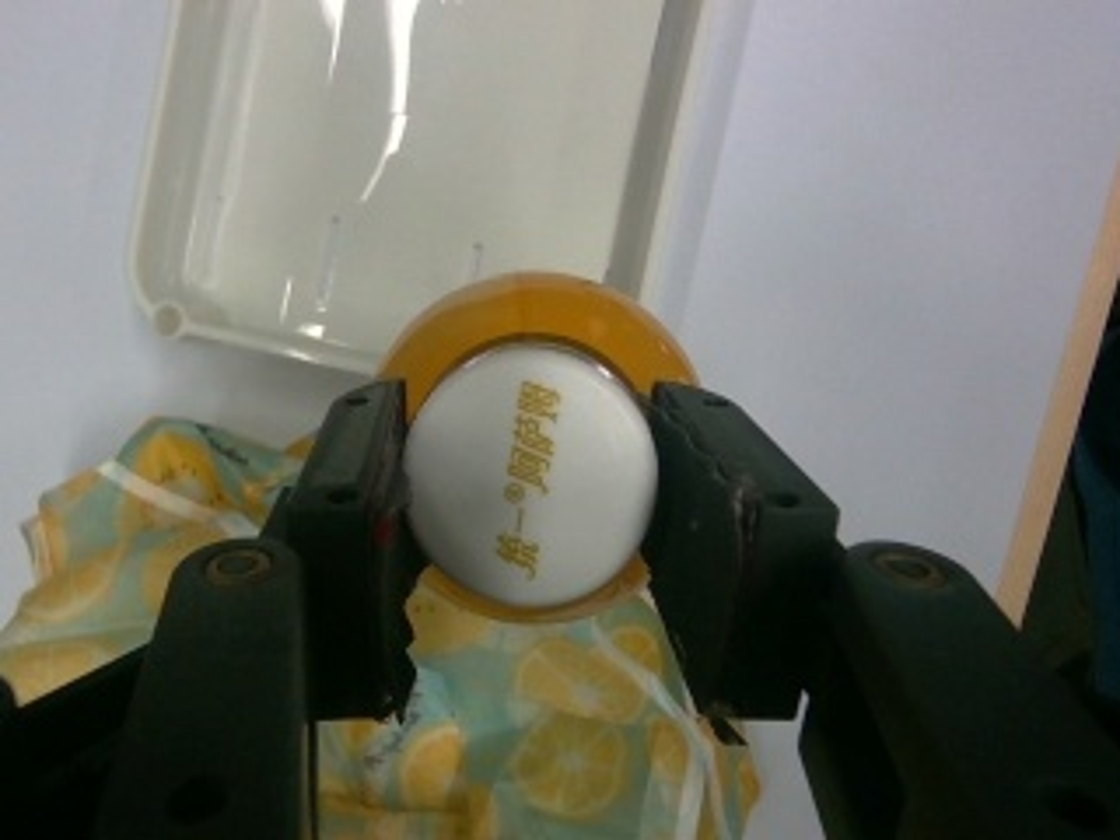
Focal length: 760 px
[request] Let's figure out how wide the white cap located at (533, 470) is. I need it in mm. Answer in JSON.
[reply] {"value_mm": 31}
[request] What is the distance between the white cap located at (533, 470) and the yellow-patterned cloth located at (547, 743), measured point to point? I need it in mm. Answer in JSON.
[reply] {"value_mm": 251}
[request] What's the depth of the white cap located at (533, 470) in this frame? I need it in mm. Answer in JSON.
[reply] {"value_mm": 95}
